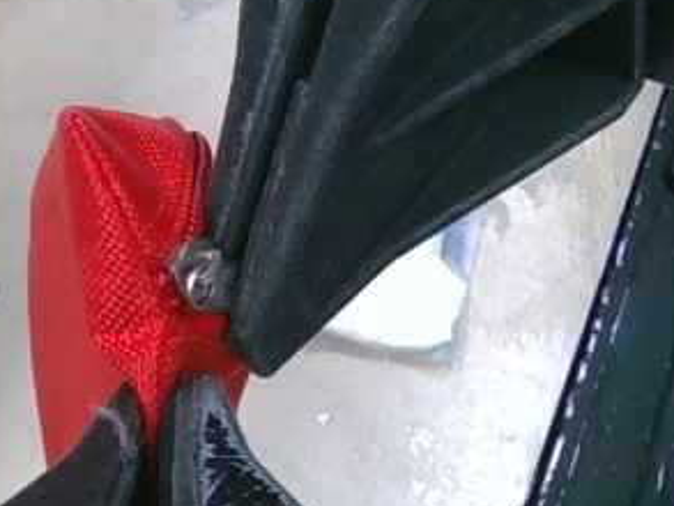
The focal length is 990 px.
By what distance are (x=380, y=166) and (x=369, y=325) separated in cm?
31.6

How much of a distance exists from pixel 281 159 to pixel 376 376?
1.086 ft

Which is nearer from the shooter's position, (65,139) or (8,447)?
(65,139)

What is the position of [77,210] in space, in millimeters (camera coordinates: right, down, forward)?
(-39, -6, 144)

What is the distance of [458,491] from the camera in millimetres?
451

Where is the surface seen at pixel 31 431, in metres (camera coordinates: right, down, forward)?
(-0.133, 0.077, 0.417)

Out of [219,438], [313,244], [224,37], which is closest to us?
[219,438]

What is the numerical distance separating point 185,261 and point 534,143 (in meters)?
0.061

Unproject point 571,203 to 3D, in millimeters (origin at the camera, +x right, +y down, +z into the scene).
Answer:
(117, -25, 519)

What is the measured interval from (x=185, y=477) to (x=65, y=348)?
5.3 cm

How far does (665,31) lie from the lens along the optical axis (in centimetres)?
15.8

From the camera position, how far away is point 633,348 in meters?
0.492

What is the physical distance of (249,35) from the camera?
5.49 inches

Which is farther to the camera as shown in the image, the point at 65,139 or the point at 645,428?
the point at 645,428

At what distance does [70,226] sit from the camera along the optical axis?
0.144 meters

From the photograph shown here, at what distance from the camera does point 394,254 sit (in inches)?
6.28

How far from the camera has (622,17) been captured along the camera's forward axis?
15.5cm

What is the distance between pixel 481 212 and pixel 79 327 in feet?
1.242

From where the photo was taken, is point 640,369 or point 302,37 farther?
point 640,369

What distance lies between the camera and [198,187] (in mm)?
147

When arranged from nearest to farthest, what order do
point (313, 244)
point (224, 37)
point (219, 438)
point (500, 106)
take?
point (219, 438) → point (313, 244) → point (500, 106) → point (224, 37)

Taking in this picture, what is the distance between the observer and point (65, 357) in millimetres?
151

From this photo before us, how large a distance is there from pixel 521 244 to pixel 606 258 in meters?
0.044
